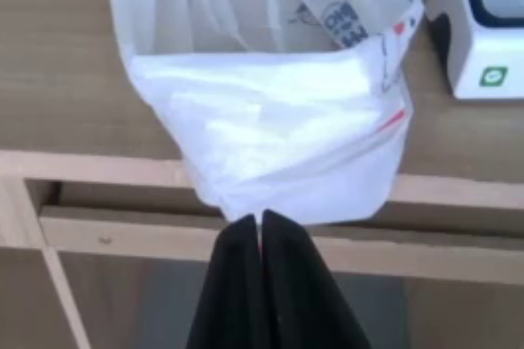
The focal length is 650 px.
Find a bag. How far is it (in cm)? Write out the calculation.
Pixel: (266, 75)
Endpoints: (123, 61), (402, 61)
Span in the image = 402 - 123 = 279 px
Physical span ≈ 16.4 cm
Depth = focal length · physical span / span in the image = 650 · 16.4 / 279 = 38.2 cm
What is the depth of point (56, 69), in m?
0.48
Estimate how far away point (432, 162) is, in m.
0.44
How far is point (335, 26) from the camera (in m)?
0.47
